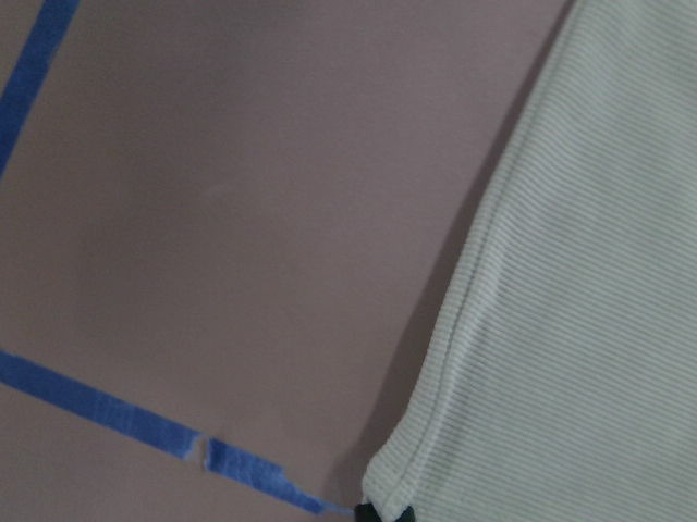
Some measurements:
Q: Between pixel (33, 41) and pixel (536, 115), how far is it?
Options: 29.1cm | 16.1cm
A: 16.1cm
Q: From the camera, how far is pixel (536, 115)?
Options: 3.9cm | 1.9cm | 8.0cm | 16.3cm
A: 16.3cm
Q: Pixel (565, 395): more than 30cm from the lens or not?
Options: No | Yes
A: No
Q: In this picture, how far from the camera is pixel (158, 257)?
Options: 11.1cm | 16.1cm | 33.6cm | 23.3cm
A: 16.1cm
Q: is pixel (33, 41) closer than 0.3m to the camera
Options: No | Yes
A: Yes
